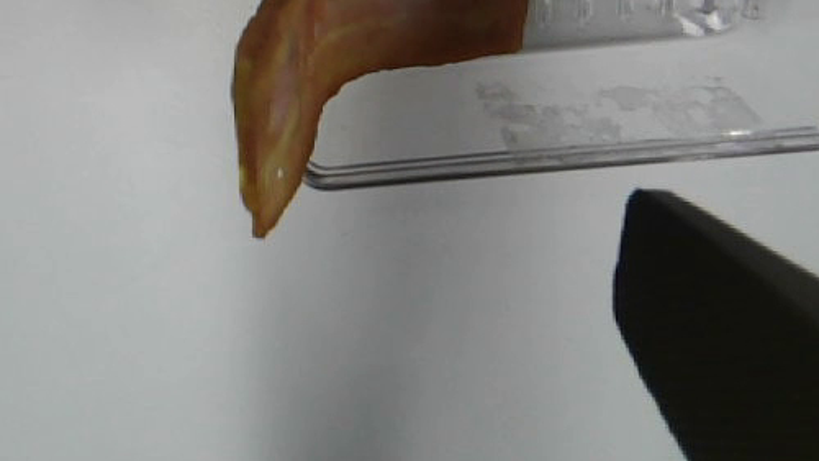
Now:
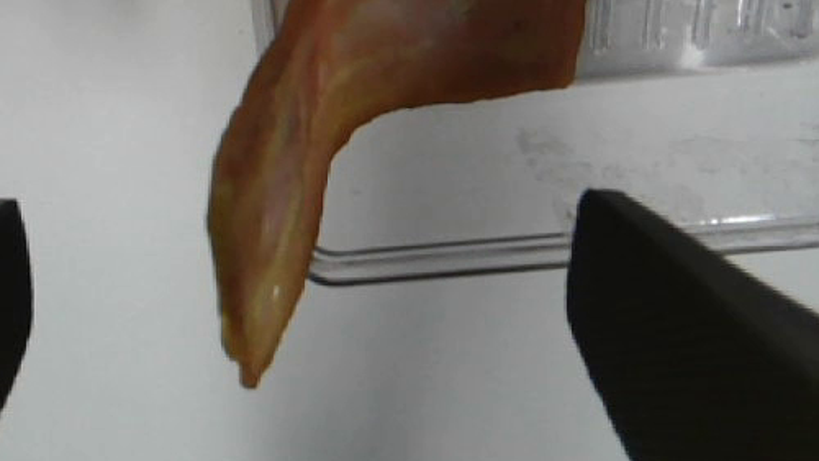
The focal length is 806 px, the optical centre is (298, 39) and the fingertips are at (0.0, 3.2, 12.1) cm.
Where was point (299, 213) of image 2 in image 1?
[298, 123]
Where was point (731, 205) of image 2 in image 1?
[642, 131]
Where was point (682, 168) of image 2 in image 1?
[606, 107]
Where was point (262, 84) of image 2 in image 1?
[271, 3]
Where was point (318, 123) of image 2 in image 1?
[313, 65]
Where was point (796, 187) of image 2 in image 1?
[697, 119]
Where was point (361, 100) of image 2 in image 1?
[348, 59]
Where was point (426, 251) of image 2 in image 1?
[400, 165]
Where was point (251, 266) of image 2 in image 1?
[262, 138]
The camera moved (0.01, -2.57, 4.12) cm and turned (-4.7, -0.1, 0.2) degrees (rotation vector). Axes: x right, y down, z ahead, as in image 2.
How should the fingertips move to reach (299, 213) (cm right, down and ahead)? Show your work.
In image 1: (298, 123)
Lens distortion: small
Without the rotation = (298, 123) rotated by (4.7, 0.1, -0.2) degrees = (300, 57)
Disparity in y = 57 − 213 = -156 px
Pixels from centre = 57 − 39 = 18 px
Depth = (focal length × move down − pixels from centre × move ahead) ÷ disparity = (806 × (-2.57) − 18 × 4.12) ÷ (-156) = (-2071.42 − 74.16) ÷ (-156) = -2145.58 ÷ (-156) = 13.8 cm
Right of the camera = (x − centre x) × depth ÷ focal length = (299 − 298) × 13.8 ÷ 806 = 0.0 cm
Down from the camera = (y − centre y) × depth ÷ focal length = (213 − 39) × 13.8 ÷ 806 = 3.0 cm
From the fingertips = (right, down, depth) − fingertips = (0.0, 3.0, 13.8) − (0.0, 3.2, 12.1) = (0.0, -0.2, 1.7) cm
Between the fingers? no
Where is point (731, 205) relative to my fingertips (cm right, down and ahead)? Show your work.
In image 1: (642, 131)
Lens distortion: small
Without the rotation = (642, 131) rotated by (4.7, 0.1, -0.2) degrees = (642, 63)
Disparity in y = 63 − 205 = -142 px
Pixels from centre = 63 − 39 = 24 px
Depth = (focal length × move down − pixels from centre × move ahead) ÷ disparity = (806 × (-2.57) − 24 × 4.12) ÷ (-142) = (-2071.42 − 98.88) ÷ (-142) = -2170.3 ÷ (-142) = 15.3 cm
Right of the camera = (x − centre x) × depth ÷ focal length = (731 − 298) × 15.3 ÷ 806 = 8.2 cm
Down from the camera = (y − centre y) × depth ÷ focal length = (205 − 39) × 15.3 ÷ 806 = 3.2 cm
From the fingertips = (right, down, depth) − fingertips = (8.2, 3.2, 15.3) − (0.0, 3.2, 12.1) = (8.2, 0.0, 3.2) cm
Between the fingers? no
